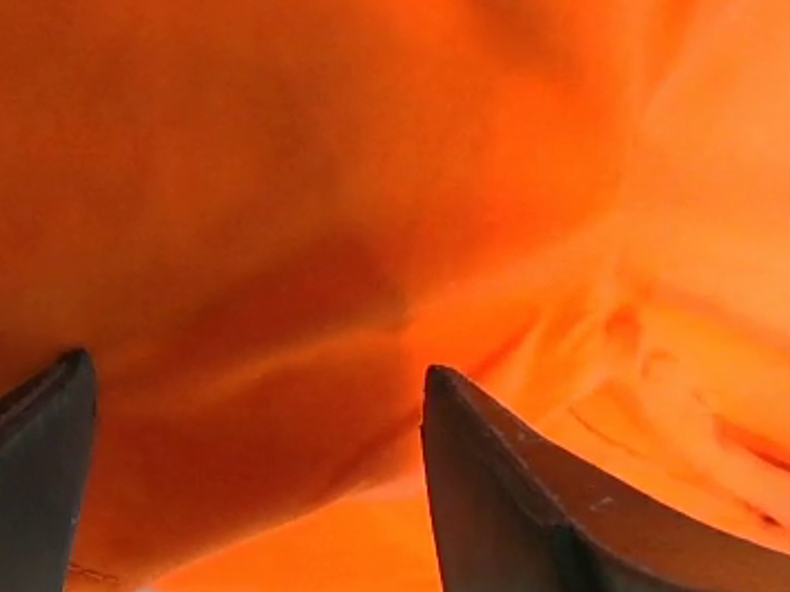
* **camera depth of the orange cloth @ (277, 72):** 5 in
